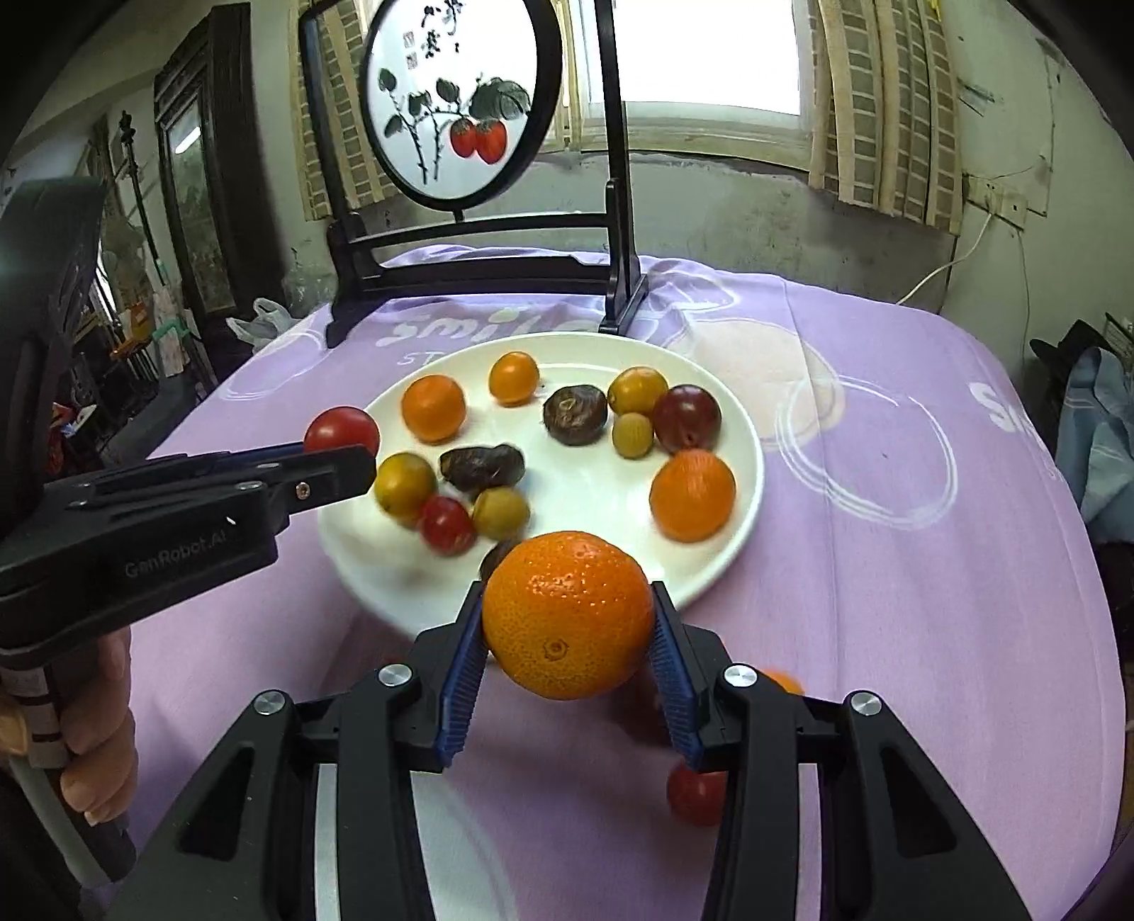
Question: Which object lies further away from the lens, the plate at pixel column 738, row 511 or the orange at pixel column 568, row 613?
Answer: the plate

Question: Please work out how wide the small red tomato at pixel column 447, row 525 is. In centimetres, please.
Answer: approx. 3.2 cm

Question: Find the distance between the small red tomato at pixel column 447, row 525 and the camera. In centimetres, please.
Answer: approx. 21.1 cm

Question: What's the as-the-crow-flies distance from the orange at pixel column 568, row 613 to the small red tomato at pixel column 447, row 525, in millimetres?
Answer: approx. 134 mm

